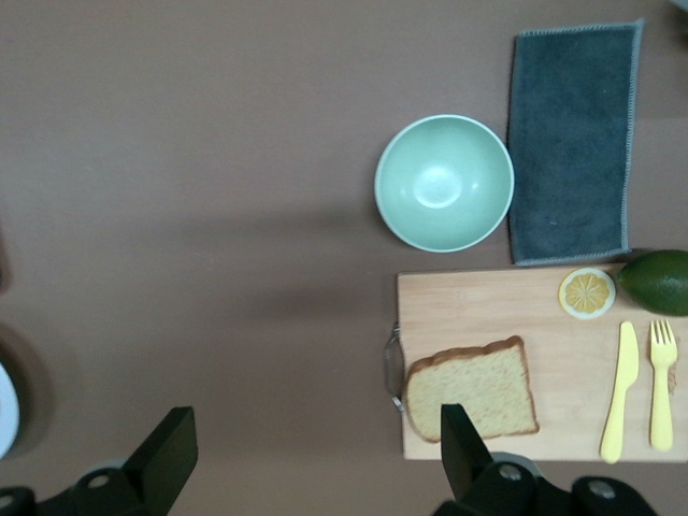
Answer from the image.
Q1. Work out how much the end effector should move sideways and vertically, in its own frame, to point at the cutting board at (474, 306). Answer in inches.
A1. Right 6.2in, down 1.1in.

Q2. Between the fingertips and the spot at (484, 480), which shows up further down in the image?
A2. The spot at (484, 480).

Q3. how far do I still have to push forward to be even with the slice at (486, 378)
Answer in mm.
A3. Around 292mm.

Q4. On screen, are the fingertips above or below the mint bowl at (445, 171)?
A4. Below.

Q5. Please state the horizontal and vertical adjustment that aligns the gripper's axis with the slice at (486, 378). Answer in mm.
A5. Right 172mm, down 110mm.

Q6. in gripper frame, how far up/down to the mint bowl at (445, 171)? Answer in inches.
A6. Up 4.7in.

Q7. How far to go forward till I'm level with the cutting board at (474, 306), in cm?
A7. Around 30.4cm.

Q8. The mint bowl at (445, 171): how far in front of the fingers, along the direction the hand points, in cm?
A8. Around 29.0cm.

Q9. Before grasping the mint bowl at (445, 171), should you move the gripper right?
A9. Yes.

